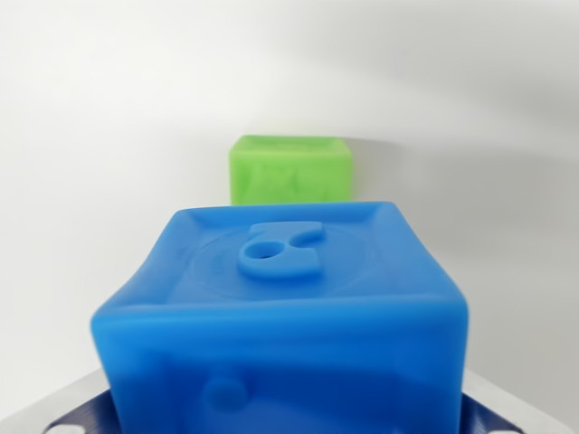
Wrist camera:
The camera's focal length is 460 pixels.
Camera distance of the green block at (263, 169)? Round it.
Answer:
Close to 0.20 metres.
